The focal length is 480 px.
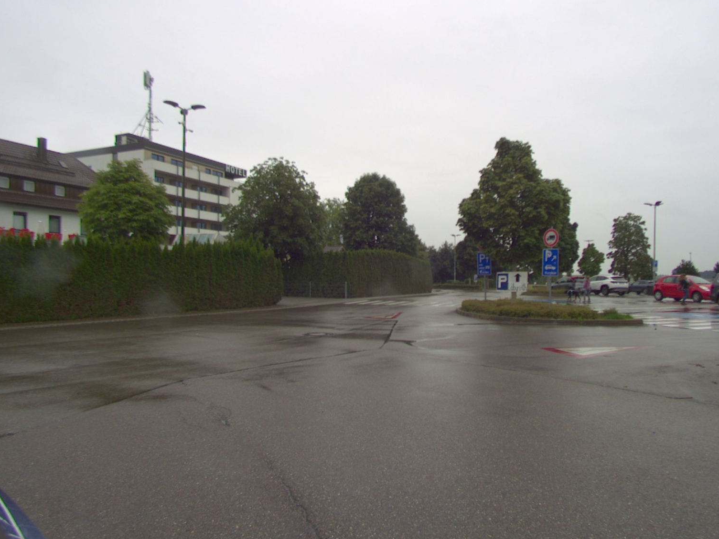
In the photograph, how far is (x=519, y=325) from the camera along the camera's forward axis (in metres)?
15.3

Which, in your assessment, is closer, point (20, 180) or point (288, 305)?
point (288, 305)

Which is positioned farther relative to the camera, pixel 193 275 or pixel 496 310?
pixel 193 275

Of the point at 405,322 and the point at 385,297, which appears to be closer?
the point at 405,322

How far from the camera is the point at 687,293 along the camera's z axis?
25.9 meters

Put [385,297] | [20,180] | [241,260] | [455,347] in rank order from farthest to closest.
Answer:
[20,180], [385,297], [241,260], [455,347]

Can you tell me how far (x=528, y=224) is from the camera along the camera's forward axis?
61.6ft

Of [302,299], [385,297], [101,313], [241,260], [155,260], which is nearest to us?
[101,313]

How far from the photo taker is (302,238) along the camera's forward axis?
29999 millimetres

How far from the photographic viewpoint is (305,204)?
1164 inches

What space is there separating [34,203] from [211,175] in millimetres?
40828

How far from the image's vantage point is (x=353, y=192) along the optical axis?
149 ft

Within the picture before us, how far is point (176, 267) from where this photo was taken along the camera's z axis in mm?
20326

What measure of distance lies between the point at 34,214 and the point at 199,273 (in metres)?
26.3

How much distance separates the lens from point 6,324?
648 inches

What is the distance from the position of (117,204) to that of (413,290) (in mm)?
24010

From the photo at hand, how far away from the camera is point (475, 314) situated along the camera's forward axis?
16.8 metres

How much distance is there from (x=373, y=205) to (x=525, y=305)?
28.7 meters

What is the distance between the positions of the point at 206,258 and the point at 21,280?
665 centimetres

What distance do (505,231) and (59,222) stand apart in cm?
3897

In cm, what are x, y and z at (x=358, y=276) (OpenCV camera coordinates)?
(-6, 43, 3023)

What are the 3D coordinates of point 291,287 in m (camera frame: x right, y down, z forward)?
(-4.32, 1.09, 30.58)

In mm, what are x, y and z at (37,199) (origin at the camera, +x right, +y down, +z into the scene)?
(-25719, -5456, 39334)
